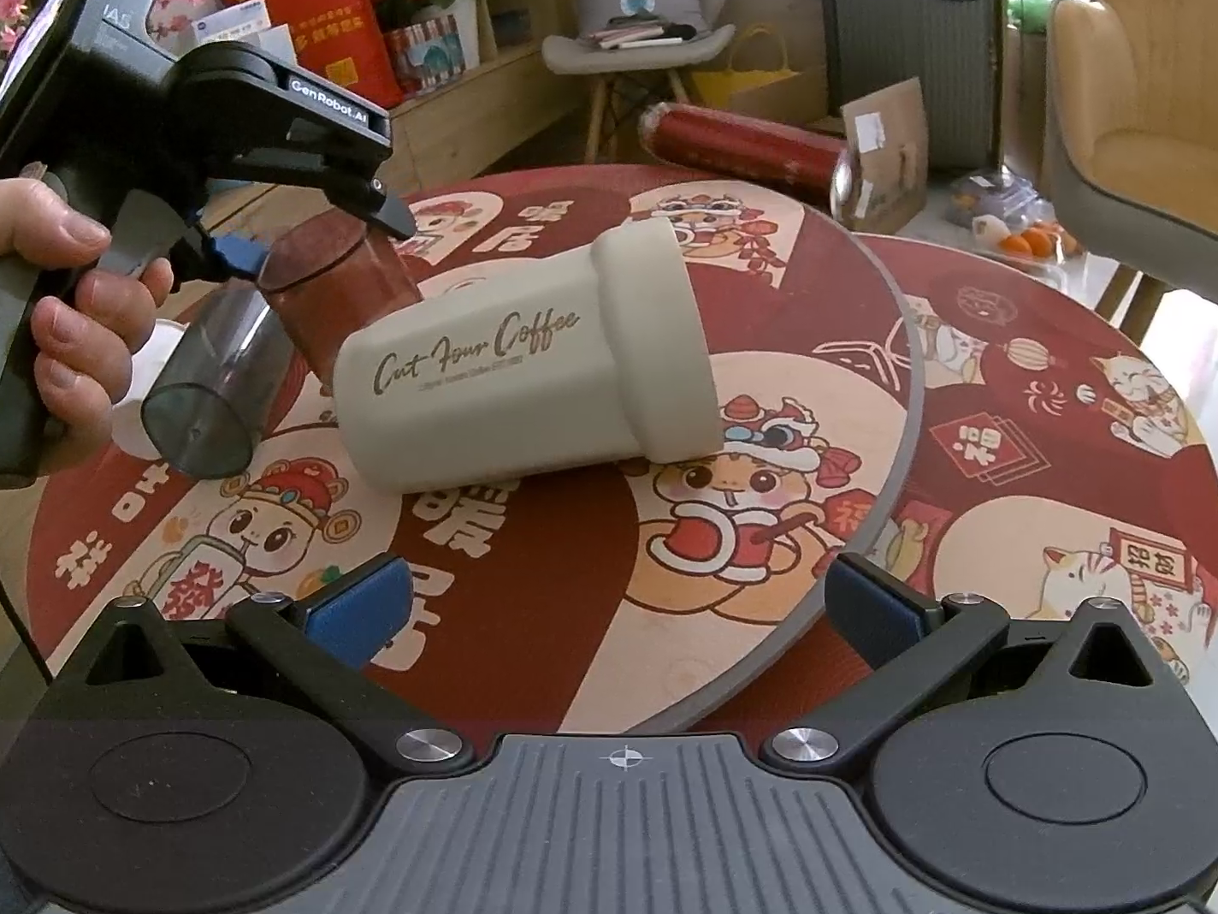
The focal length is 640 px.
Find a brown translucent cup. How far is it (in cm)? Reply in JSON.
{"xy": [332, 274], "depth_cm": 23.6}
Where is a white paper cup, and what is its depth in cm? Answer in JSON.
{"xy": [574, 359], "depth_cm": 20.0}
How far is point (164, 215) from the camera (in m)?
0.16
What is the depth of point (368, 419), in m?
0.21
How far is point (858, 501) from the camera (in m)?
0.22
